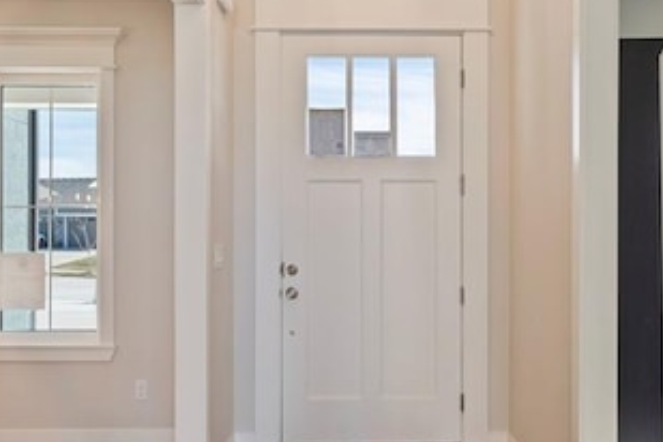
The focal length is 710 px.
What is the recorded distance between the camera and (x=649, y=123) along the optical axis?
9.65 ft

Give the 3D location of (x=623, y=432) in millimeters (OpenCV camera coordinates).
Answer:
(1249, 904, 2957)

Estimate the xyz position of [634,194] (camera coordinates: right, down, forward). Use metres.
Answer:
(1.28, -0.11, 2.93)

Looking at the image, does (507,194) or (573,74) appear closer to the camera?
(573,74)

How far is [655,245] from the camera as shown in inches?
117

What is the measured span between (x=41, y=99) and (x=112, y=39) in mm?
580

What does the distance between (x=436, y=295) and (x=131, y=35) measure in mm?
2365

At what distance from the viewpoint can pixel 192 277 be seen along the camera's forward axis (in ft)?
11.1

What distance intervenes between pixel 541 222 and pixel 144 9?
8.69 feet

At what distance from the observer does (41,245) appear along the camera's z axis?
172 inches

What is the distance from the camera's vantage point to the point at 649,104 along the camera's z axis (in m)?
2.95

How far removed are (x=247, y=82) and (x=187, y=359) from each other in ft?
5.43

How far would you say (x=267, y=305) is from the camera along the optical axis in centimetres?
412

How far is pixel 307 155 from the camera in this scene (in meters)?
4.16

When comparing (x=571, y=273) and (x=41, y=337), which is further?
(x=41, y=337)

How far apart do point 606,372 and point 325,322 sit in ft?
6.09

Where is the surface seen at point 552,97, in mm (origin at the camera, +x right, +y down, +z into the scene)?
(984, -545, 3119)

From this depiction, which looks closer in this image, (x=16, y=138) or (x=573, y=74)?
(x=573, y=74)

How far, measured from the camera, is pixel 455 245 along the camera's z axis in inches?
161

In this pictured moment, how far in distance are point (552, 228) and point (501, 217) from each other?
98 cm

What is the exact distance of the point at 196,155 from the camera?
11.2 ft
